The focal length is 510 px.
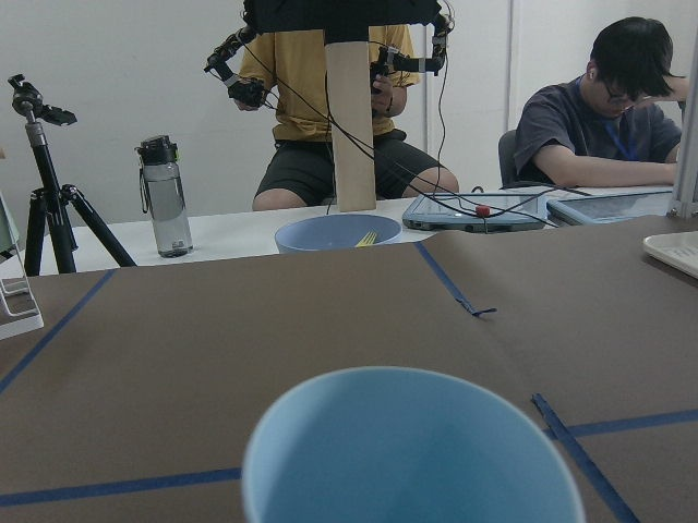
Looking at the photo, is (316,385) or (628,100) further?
(628,100)

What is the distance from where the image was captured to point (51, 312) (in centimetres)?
54.5

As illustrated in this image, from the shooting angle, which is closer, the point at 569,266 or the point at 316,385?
the point at 316,385

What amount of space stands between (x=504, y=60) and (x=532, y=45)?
0.153 meters

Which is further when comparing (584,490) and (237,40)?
(237,40)

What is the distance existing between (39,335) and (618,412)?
1.667 feet

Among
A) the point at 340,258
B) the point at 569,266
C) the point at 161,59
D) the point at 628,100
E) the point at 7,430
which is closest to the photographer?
the point at 7,430

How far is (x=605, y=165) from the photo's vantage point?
1316 millimetres

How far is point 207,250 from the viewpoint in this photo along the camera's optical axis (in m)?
1.035

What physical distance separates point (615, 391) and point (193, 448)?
0.949 ft

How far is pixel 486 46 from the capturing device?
2.395 m

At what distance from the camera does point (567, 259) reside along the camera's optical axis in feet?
1.940

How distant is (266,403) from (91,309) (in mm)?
285

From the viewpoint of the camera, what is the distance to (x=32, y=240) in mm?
793

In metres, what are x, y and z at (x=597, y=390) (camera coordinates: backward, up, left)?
(-0.356, -0.089, -0.174)

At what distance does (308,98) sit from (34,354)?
1.305 m

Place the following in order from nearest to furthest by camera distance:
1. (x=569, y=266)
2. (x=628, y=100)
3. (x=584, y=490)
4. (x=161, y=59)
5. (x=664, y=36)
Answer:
(x=584, y=490) < (x=569, y=266) < (x=664, y=36) < (x=628, y=100) < (x=161, y=59)

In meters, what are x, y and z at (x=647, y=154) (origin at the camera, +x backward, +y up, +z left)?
(-1.483, 0.324, -0.872)

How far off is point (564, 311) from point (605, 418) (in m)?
0.158

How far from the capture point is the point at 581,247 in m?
0.627

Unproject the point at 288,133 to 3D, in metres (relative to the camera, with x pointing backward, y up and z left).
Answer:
(-1.623, 0.419, 0.195)

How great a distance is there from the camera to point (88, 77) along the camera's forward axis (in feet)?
7.142

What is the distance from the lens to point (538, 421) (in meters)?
0.330
